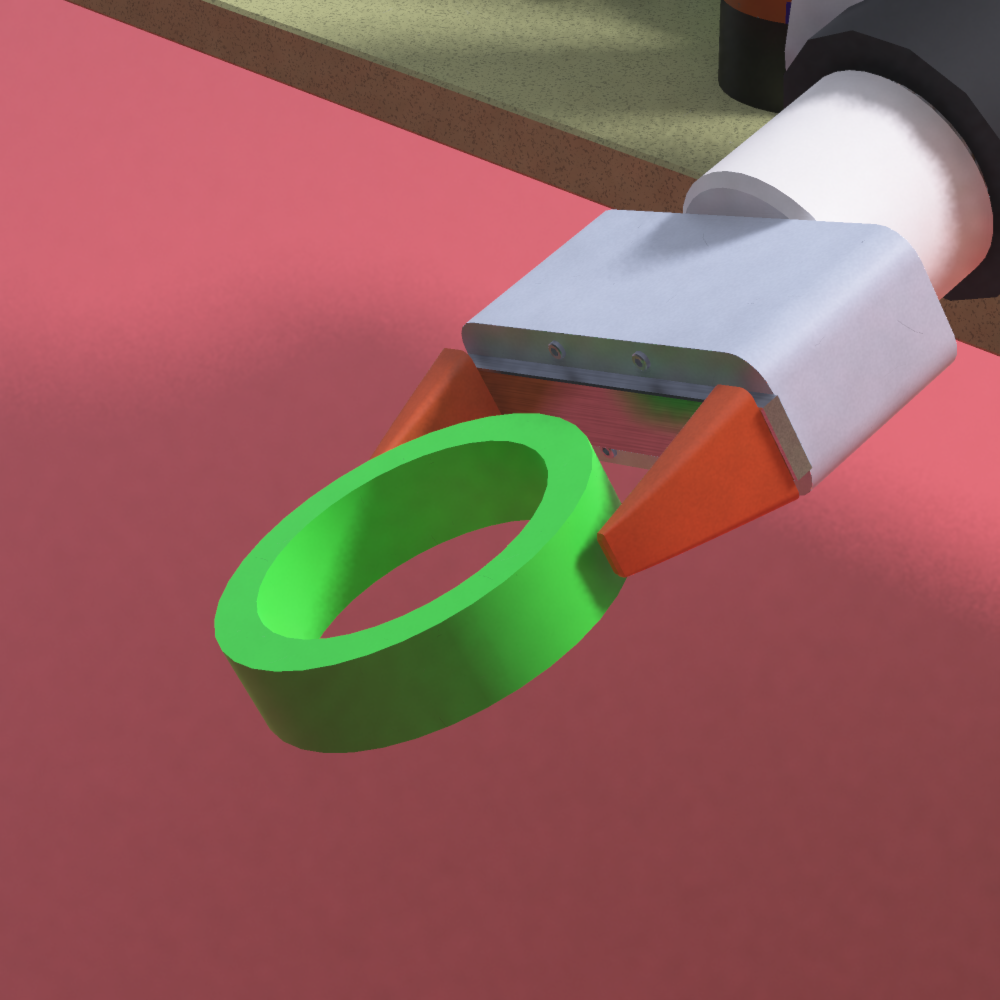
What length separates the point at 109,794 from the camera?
1.91 metres

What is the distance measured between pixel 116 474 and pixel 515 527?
0.35 metres

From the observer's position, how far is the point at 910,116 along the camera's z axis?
2.262 ft

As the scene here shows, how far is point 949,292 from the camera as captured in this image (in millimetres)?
740

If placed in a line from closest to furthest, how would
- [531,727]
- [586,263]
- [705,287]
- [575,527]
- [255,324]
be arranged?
[575,527], [705,287], [586,263], [531,727], [255,324]

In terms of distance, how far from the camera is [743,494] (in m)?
0.62

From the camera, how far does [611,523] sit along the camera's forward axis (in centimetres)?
61.4

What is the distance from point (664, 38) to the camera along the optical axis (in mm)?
1256

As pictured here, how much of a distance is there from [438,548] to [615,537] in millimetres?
1598

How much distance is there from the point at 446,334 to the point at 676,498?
6.415 ft

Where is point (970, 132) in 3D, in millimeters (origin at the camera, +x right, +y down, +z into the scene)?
(118, -92, 691)

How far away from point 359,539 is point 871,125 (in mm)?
164

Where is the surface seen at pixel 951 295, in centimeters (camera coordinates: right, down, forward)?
(12.1, -5.5, 74.0)

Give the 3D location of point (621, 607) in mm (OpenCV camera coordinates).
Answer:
(94, 83, 2126)

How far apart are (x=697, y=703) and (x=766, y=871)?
208 millimetres

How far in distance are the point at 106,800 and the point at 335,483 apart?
1257 millimetres

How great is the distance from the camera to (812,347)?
629 millimetres

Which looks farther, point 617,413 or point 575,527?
point 617,413

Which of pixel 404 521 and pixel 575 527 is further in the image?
pixel 404 521

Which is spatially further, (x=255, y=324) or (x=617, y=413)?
(x=255, y=324)

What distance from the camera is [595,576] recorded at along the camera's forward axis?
0.62 m

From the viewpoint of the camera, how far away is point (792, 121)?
27.37 inches

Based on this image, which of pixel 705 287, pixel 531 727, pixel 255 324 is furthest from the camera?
pixel 255 324
